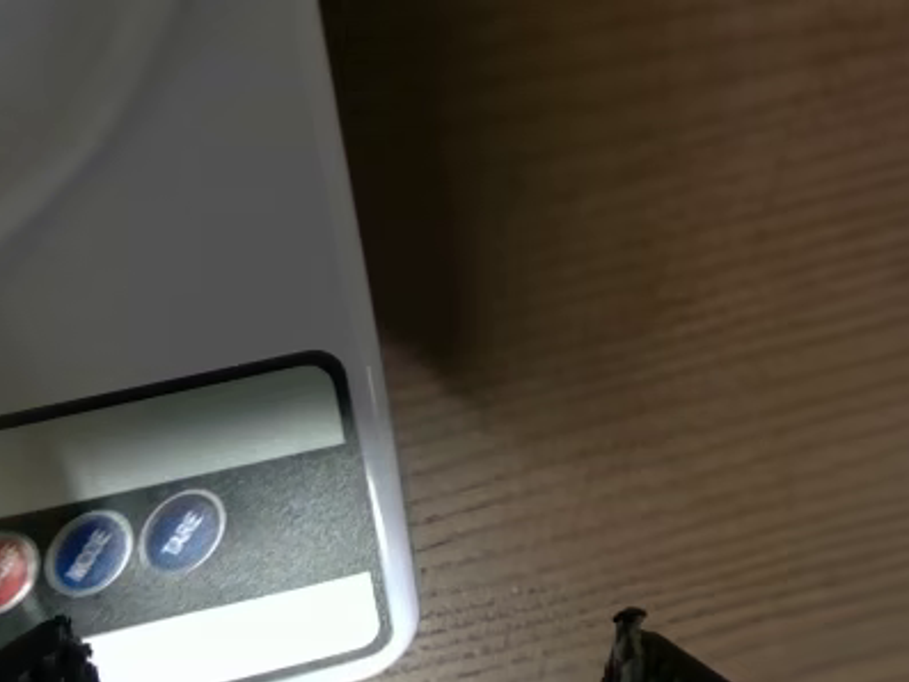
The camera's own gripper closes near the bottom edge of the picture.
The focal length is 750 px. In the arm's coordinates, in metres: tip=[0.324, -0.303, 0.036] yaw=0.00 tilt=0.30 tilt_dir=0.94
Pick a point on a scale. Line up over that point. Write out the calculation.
Scale: at (5, 408)
Where the gripper would land: (320, 588)
Offset right in the image ≈ -0.044 m
Offset up in the image ≈ 0.032 m
Image right, in the arm's axes = (cos(yaw), sin(yaw)) = (cos(0.00), sin(0.00)) = (1.000, 0.000)
Image up, in the arm's axes = (-sin(yaw), cos(yaw)) = (0.000, 1.000)
Move = offset right * image right + offset up * image up = -0.044 * (1.000, 0.000) + 0.032 * (0.000, 1.000) = (-0.044, 0.032) m
Target = tip + move = (0.324, -0.303) + (-0.044, 0.032) = (0.280, -0.271) m
Distance to move = sqrt((-0.044)^2 + 0.032^2) = 0.054 m
Lined up before the move (within 0.02 m)? 0.054 >= 0.02, so no
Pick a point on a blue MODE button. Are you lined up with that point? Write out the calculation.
Blue MODE button: at (182, 534)
Where the gripper would land: (320, 588)
Offset right in the image ≈ -0.021 m
Offset up in the image ≈ 0.011 m
Image right, in the arm's axes = (cos(yaw), sin(yaw)) = (cos(0.00), sin(0.00)) = (1.000, 0.000)
Image up, in the arm's axes = (-sin(yaw), cos(yaw)) = (0.000, 1.000)
Move = offset right * image right + offset up * image up = -0.021 * (1.000, 0.000) + 0.011 * (0.000, 1.000) = (-0.021, 0.011) m
Target = tip + move = (0.324, -0.303) + (-0.021, 0.011) = (0.303, -0.292) m
Distance to move = sqrt((-0.021)^2 + 0.011^2) = 0.024 m
Lined up (within 0.02 m)? 0.024 >= 0.02, so no
